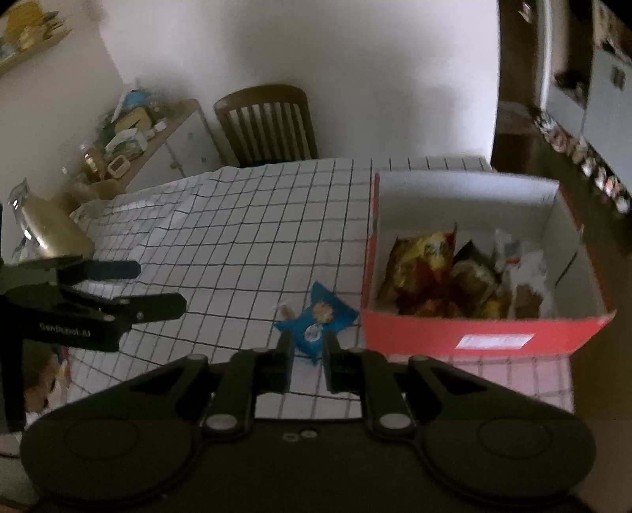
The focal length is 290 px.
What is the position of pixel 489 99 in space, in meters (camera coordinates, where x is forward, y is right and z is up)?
(0.886, 0.734, 0.693)

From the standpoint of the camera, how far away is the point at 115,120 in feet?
3.00

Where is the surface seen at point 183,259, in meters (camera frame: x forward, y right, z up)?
(0.516, -0.236, 0.019)

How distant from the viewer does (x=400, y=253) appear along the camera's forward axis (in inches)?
15.05

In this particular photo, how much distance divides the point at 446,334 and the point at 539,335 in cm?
10.6

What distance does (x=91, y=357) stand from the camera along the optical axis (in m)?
0.42

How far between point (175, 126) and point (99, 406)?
1.22 meters

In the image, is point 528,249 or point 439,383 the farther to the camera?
point 528,249

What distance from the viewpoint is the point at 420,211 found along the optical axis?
40.1 cm

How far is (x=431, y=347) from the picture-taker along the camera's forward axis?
0.29 metres

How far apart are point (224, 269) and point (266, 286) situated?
0.298 feet

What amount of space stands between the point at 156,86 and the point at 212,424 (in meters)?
1.48

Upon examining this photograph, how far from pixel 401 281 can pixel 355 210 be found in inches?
7.40

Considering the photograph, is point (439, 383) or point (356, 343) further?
point (356, 343)

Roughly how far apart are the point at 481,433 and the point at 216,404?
0.197ft

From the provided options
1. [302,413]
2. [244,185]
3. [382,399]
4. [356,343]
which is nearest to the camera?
[382,399]

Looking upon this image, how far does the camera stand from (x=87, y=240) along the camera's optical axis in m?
0.61

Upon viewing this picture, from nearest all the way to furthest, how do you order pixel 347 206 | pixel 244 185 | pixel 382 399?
1. pixel 382 399
2. pixel 347 206
3. pixel 244 185

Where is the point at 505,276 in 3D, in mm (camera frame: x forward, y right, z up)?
(282, 222, -7)

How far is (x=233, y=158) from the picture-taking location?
1.34m

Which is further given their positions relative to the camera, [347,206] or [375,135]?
[375,135]

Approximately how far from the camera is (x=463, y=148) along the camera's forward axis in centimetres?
110.9

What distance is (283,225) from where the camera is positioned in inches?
19.95
